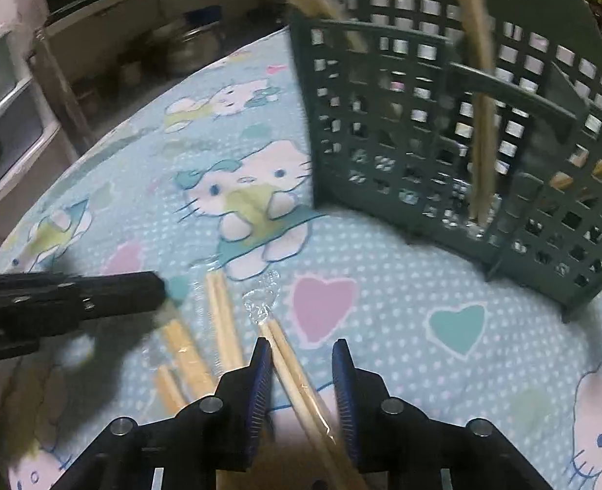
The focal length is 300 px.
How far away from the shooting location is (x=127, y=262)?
165 millimetres

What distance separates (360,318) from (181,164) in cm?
17.9

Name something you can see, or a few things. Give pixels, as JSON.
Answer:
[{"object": "green caddy", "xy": [475, 150]}]

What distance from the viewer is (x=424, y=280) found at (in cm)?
13.8

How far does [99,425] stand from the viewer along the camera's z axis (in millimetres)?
105

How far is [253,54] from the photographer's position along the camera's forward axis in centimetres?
38.7

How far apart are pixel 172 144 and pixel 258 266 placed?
16.4 centimetres

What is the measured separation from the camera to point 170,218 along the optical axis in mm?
182

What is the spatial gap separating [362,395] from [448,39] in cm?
11.9

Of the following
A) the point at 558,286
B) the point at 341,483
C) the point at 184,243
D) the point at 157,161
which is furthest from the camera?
the point at 157,161

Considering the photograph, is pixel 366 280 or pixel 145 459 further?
pixel 366 280

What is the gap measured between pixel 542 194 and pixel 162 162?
0.256 metres

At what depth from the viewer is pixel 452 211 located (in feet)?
0.449

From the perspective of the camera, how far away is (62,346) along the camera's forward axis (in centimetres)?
13.3

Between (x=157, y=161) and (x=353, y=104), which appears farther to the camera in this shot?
(x=157, y=161)

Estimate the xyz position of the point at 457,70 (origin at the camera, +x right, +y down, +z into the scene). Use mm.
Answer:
(52, -61, 79)

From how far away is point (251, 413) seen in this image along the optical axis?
0.073m

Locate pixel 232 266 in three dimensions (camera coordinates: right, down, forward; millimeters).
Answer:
(-36, 11, 154)
